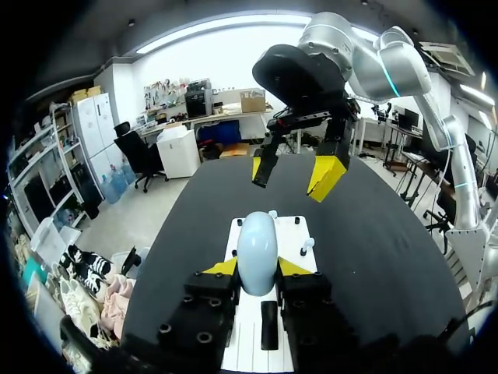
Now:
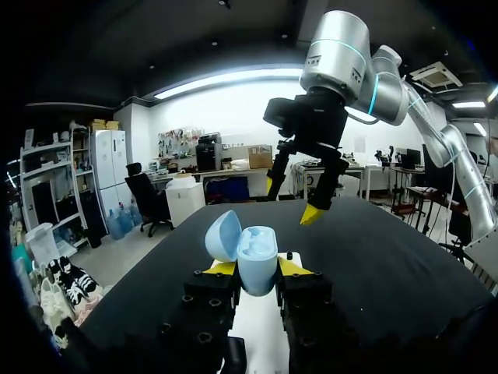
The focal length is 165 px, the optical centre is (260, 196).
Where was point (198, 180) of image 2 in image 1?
[188, 127]
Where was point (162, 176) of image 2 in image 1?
[151, 129]
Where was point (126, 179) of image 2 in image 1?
[115, 141]
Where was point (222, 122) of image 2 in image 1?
[211, 69]
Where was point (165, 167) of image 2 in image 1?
[153, 119]
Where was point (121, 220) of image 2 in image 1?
[115, 182]
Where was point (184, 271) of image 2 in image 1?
[205, 240]
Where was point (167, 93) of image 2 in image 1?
[150, 47]
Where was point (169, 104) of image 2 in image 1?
[152, 56]
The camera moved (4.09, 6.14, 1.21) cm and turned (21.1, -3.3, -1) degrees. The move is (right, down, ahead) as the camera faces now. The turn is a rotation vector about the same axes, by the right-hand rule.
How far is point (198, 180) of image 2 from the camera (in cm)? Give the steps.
In image 1: (188, 127)
Lens distortion: too large to triangulate
Estimated depth: about 274.3 cm
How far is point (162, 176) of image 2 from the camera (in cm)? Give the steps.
In image 1: (151, 129)
Lens distortion: too large to triangulate
Estimated depth: about 280.1 cm
